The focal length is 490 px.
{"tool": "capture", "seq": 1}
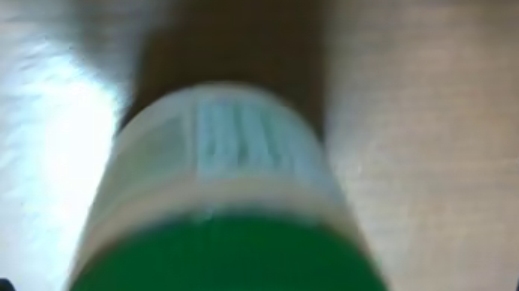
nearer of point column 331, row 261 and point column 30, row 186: point column 331, row 261
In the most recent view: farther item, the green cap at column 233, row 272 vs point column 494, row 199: point column 494, row 199
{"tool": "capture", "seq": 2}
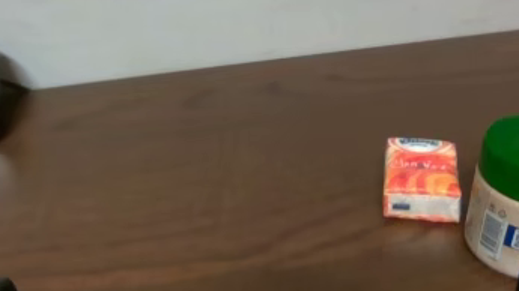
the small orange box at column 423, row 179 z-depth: 13.7 inches
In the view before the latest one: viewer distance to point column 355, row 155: 6.2 inches
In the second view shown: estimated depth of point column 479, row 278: 12.0 inches
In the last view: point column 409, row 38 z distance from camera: 24.6 inches
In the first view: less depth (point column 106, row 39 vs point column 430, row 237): point column 106, row 39
